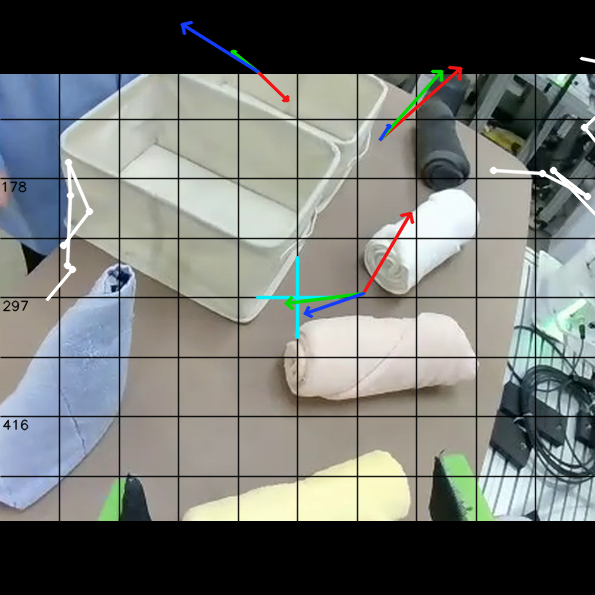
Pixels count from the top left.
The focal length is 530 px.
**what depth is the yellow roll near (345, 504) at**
18.2 in.

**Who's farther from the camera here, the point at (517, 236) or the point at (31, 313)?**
The point at (517, 236).

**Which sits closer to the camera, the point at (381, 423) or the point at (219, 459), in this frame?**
The point at (219, 459).

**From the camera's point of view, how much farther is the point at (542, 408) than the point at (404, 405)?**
9.5 in.

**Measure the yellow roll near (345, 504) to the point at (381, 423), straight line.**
6.1 in.

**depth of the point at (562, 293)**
39.0 in.

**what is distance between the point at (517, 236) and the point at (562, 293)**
7.8 in.

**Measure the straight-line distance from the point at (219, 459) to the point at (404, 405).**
9.4 in.

